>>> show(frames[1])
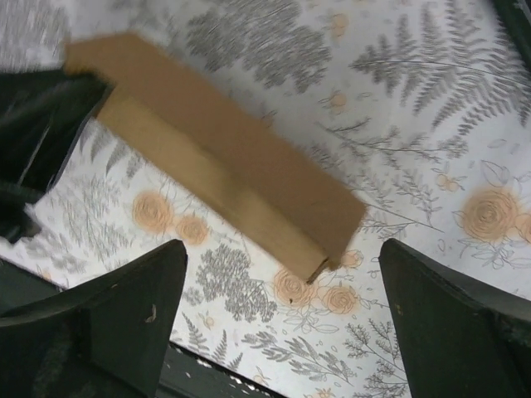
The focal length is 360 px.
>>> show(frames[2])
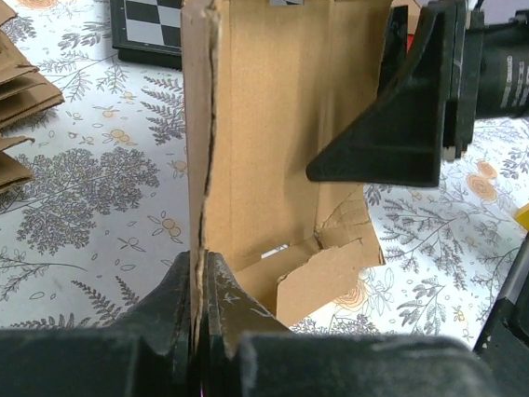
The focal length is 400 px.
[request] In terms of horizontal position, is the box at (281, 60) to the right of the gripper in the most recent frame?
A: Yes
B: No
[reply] A: Yes
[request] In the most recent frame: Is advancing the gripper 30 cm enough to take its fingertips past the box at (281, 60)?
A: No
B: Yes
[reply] B: Yes
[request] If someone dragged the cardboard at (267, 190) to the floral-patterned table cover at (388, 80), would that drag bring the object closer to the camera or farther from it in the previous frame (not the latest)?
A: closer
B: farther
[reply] B: farther
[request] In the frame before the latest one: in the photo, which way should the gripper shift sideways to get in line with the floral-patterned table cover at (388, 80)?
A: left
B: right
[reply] B: right
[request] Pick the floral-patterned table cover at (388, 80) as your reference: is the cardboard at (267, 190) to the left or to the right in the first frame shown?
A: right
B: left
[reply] B: left
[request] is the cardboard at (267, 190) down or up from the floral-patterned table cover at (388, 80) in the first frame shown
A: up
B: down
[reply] B: down
